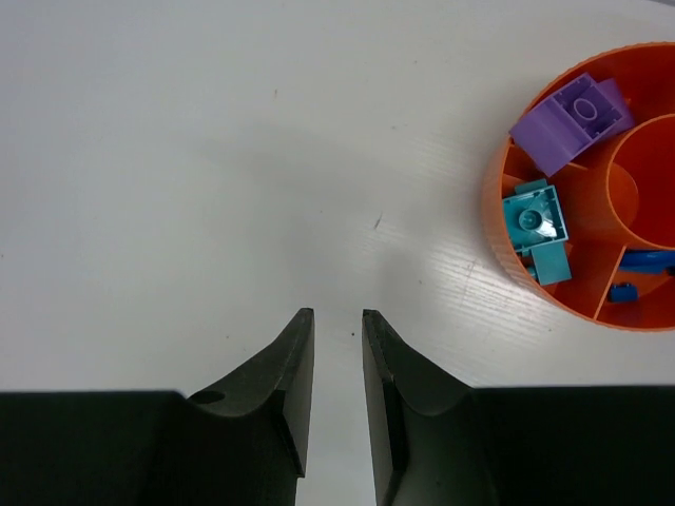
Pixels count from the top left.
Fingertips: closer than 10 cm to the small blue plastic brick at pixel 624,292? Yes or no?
no
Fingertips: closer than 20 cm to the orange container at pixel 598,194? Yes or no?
yes
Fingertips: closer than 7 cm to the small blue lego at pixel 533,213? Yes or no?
no
